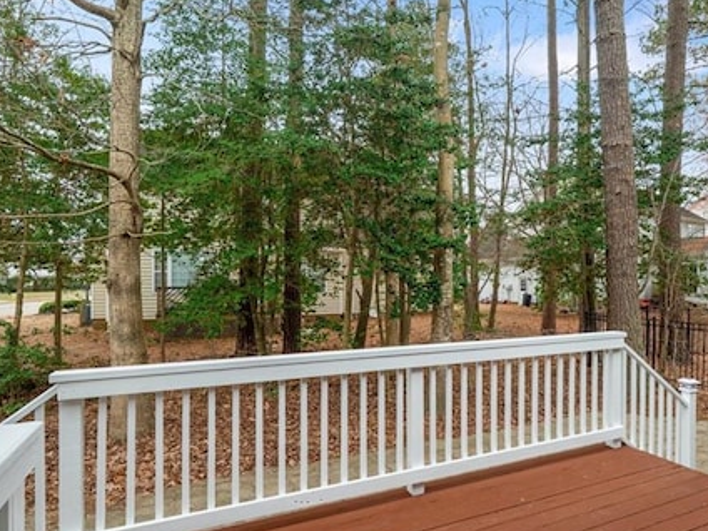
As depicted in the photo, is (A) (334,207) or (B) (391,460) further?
(A) (334,207)

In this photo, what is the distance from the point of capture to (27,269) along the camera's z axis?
7867mm

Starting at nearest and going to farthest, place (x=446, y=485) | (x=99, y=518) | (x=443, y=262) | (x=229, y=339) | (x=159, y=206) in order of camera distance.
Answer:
(x=99, y=518), (x=446, y=485), (x=443, y=262), (x=159, y=206), (x=229, y=339)

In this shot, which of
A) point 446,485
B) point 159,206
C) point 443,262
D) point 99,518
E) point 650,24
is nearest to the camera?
point 99,518

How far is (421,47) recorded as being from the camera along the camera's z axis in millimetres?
7211

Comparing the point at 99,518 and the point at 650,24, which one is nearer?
the point at 99,518

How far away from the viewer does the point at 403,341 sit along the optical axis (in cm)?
744

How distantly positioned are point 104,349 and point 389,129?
23.1ft

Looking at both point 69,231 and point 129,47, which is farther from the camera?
point 69,231

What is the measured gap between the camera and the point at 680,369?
734cm

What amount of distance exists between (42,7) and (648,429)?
21.1 feet

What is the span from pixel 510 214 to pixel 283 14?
5.06 metres

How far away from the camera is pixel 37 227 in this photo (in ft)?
22.8

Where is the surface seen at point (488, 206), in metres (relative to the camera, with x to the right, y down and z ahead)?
(2.69, -1.17, 10.32)

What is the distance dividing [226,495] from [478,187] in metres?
7.87

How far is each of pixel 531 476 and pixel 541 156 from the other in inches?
315

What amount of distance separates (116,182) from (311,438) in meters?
3.20

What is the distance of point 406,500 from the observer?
9.42 feet

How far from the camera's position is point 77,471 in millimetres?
2365

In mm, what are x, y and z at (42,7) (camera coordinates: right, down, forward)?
(-2720, -2278, 5260)

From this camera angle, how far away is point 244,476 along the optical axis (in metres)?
4.78

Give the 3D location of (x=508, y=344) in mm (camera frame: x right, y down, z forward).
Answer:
(971, 495, 3191)

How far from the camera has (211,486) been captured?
2586mm
